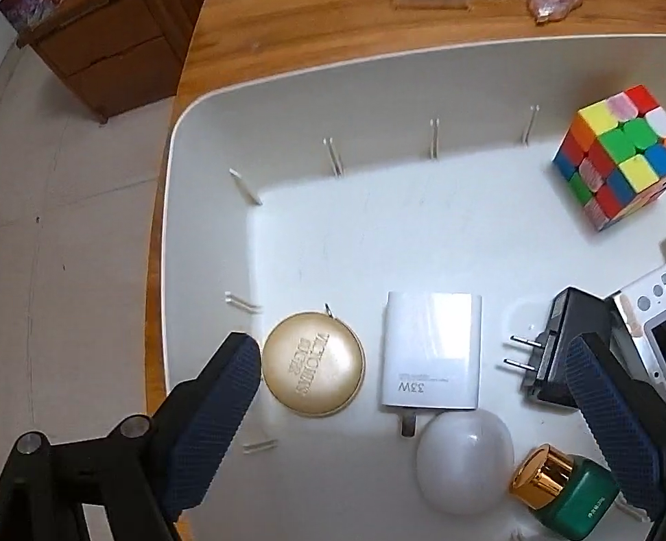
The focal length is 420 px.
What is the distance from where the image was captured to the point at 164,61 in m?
1.054

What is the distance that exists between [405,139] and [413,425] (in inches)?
5.96

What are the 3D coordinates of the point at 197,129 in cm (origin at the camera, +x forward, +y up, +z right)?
(18.7, 6.5, -6.7)

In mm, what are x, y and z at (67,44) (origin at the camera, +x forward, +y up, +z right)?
(896, 591, -793)

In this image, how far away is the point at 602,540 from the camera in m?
0.135

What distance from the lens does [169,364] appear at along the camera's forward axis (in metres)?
0.147

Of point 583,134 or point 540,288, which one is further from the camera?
point 540,288

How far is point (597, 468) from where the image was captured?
0.146m

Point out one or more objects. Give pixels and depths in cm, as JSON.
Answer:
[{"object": "white dome", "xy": [464, 460], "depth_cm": 17.4}, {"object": "black plug adapter", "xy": [553, 348], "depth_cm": 17.8}, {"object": "green gold-capped bottle", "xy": [566, 491], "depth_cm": 14.6}, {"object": "wooden cabinet", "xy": [107, 18], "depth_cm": 85.1}, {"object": "white bin", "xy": [217, 122], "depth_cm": 19.2}, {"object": "gold round case", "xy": [313, 363], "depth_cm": 20.8}]

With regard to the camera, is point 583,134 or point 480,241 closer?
point 583,134

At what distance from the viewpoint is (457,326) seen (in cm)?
18.8

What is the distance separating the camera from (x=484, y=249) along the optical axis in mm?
219

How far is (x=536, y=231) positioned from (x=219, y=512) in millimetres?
213

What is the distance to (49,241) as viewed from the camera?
1.161m

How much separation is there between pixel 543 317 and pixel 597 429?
0.432 feet

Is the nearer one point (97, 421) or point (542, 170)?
point (542, 170)

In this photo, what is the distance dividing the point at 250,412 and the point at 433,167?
0.559 feet

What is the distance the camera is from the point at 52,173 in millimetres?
1252
